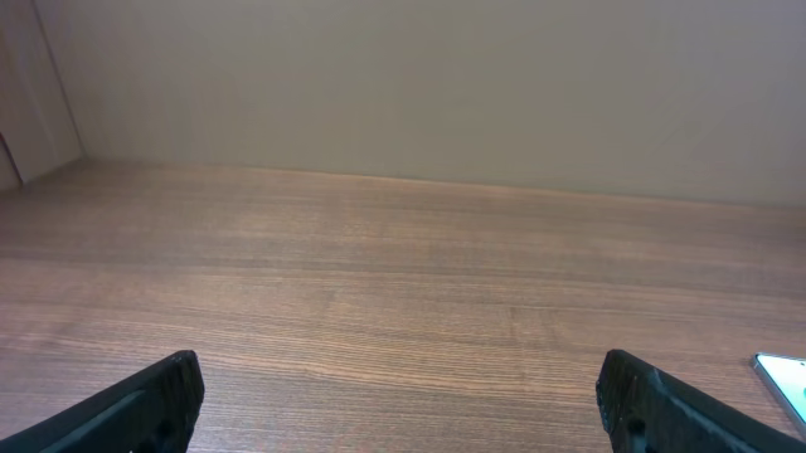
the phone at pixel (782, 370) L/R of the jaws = right
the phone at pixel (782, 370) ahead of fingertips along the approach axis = 17.3 cm
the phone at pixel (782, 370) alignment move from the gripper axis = 30.6 cm to the right; 17.6 cm down
